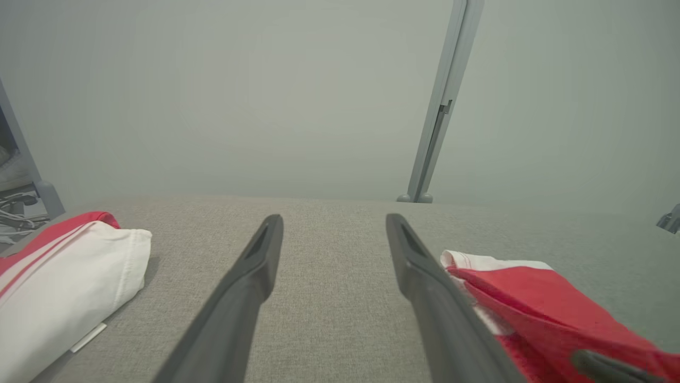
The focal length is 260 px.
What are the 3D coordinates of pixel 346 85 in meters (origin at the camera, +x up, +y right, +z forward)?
(0.268, 0.007, 0.605)

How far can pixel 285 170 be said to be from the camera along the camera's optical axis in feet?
2.257

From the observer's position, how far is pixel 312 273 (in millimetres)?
261

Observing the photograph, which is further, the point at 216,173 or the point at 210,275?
the point at 216,173

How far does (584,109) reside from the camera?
687mm

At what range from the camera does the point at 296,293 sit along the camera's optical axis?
237 millimetres

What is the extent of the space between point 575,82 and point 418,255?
86.9cm

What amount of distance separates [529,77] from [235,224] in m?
0.756

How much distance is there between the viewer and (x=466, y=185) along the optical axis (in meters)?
0.780

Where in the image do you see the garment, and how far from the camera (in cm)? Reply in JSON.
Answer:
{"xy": [537, 304], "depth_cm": 19.8}

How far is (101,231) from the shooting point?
21.4 centimetres

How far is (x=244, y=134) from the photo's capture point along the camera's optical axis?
0.631 metres

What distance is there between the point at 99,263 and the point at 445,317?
0.260 metres

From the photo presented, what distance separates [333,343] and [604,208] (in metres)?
1.112

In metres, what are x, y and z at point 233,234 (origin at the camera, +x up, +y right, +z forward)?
(-0.040, -0.130, 0.309)

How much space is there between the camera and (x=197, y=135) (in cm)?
62.0

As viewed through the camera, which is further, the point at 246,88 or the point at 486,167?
the point at 486,167

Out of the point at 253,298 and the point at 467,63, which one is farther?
the point at 467,63
